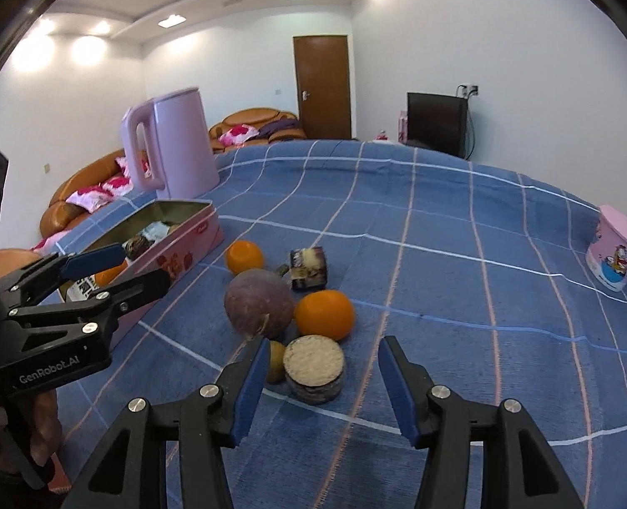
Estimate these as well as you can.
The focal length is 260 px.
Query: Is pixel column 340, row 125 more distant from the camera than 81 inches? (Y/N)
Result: Y
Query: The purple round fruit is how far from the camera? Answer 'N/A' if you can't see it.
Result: approx. 6 inches
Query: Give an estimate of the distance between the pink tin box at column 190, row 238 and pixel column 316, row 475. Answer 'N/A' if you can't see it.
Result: approx. 9 inches
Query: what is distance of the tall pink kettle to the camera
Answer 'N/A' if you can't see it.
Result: approx. 15 inches
